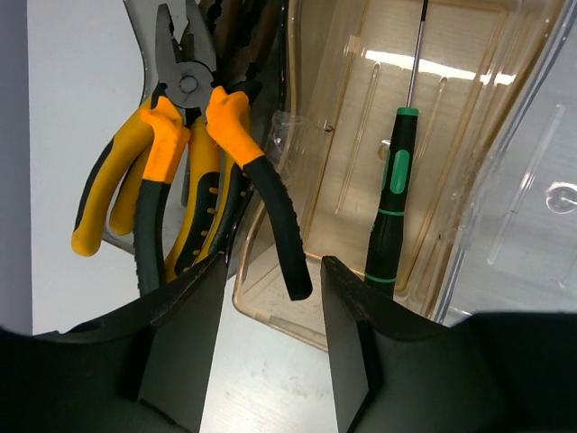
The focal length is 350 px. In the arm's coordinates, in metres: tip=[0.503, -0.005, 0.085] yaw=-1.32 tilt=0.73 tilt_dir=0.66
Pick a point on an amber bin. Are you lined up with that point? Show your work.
Amber bin: pixel (352, 180)
Spot straight below the gripper: (310, 230)
Gap right in the image ≈ 0.023 m
Gap up in the image ≈ 0.030 m
Image right, in the arm's axes = (cos(yaw), sin(yaw)) = (cos(-1.32), sin(-1.32)) = (0.248, -0.969)
Image up, in the arm's axes = (-sin(yaw), cos(yaw)) = (0.969, 0.248)
Move = gap right * image right + gap up * image up = 0.023 * (0.248, -0.969) + 0.030 * (0.969, 0.248) = (0.035, -0.015) m
Goal = tip + move = (0.503, -0.005) + (0.035, -0.015) = (0.538, -0.020) m
Length of the move = sqrt(0.035^2 + (-0.015)^2) = 0.038 m
Lined up (within 0.02 m)? 0.038 >= 0.02, so no
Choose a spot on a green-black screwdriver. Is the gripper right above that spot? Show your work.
Green-black screwdriver: pixel (394, 198)
Spot straight below the gripper: (310, 230)
Gap right in the image ≈ 0.046 m
Gap up in the image ≈ 0.023 m
Image right, in the arm's axes = (cos(yaw), sin(yaw)) = (cos(-1.32), sin(-1.32)) = (0.248, -0.969)
Image up, in the arm's axes = (-sin(yaw), cos(yaw)) = (0.969, 0.248)
Move = gap right * image right + gap up * image up = 0.046 * (0.248, -0.969) + 0.023 * (0.969, 0.248) = (0.034, -0.039) m
Goal = tip + move = (0.503, -0.005) + (0.034, -0.039) = (0.537, -0.044) m
Length of the move = sqrt(0.034^2 + (-0.039)^2) = 0.052 m
Lined up (within 0.02 m)? 0.052 >= 0.02, so no
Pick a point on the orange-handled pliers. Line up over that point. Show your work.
Orange-handled pliers: pixel (180, 135)
Spot straight below the gripper: (310, 230)
Gap right in the image ≈ -0.039 m
Gap up in the image ≈ 0.052 m
Image right, in the arm's axes = (cos(yaw), sin(yaw)) = (cos(-1.32), sin(-1.32)) = (0.248, -0.969)
Image up, in the arm's axes = (-sin(yaw), cos(yaw)) = (0.969, 0.248)
Move = gap right * image right + gap up * image up = -0.039 * (0.248, -0.969) + 0.052 * (0.969, 0.248) = (0.041, 0.051) m
Goal = tip + move = (0.503, -0.005) + (0.041, 0.051) = (0.544, 0.046) m
Length of the move = sqrt(0.041^2 + 0.051^2) = 0.065 m
Lined up already (within 0.02 m)? 0.065 >= 0.02, so no
